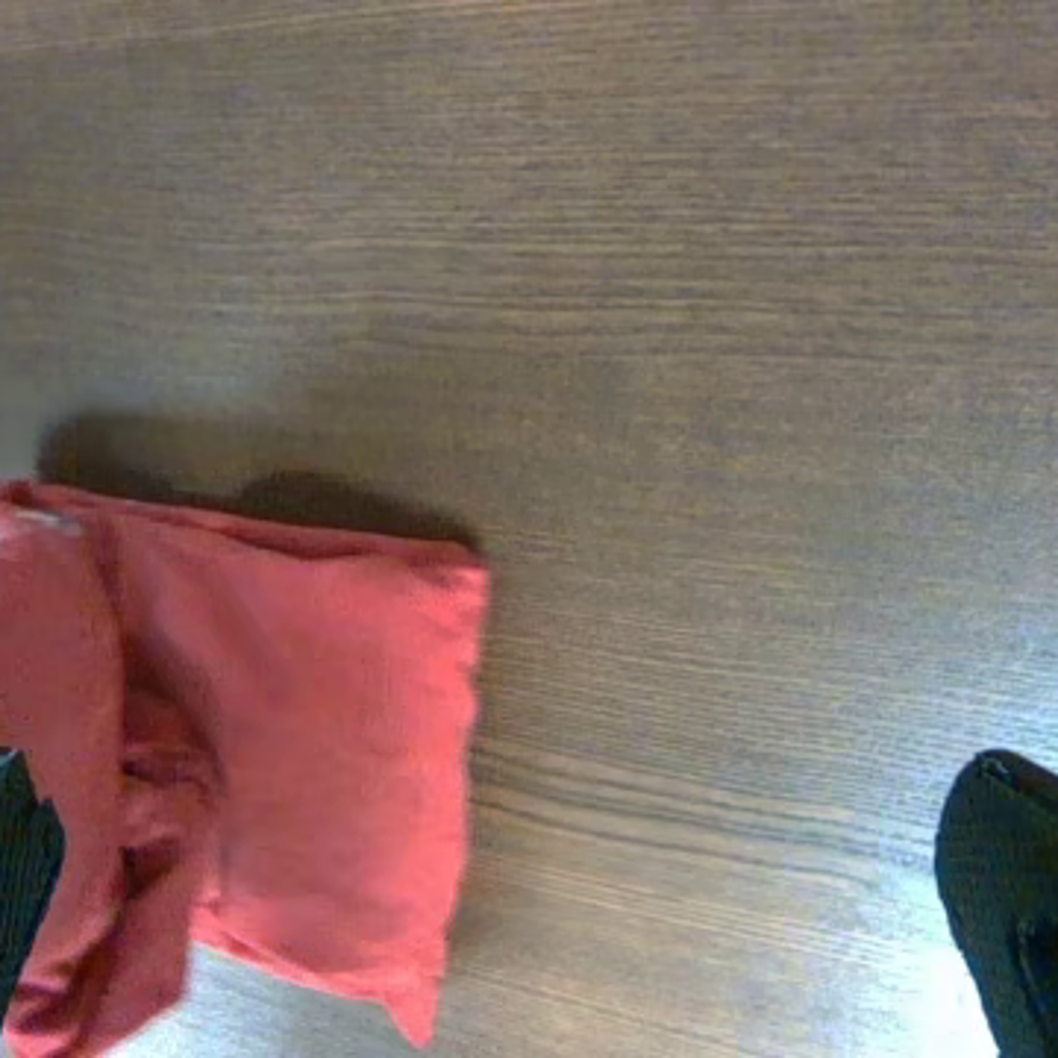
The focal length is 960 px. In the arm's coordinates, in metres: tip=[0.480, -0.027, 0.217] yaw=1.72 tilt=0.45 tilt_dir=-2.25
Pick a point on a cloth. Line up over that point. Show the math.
Cloth: at (218, 659)
Spot straight below the gripper: (715, 569)
Gap right in the image ~ -0.164 m
Gap up in the image ~ -0.036 m
Image right, in the arm's axes = (cos(yaw), sin(yaw)) = (cos(1.72), sin(1.72)) = (-0.149, 0.989)
Image up, in the arm's axes = (-sin(yaw), cos(yaw)) = (-0.989, -0.149)
Move = gap right * image right + gap up * image up = -0.164 * (-0.149, 0.989) + (-0.036) * (-0.989, -0.149) = (0.060, -0.157) m
Target = tip + move = (0.480, -0.027) + (0.060, -0.157) = (0.540, -0.184) m
Distance to move = sqrt(0.060**2 + (-0.157)**2) = 0.168 m
Lined up before moving (within 0.02 m)? 0.168 >= 0.02, so no
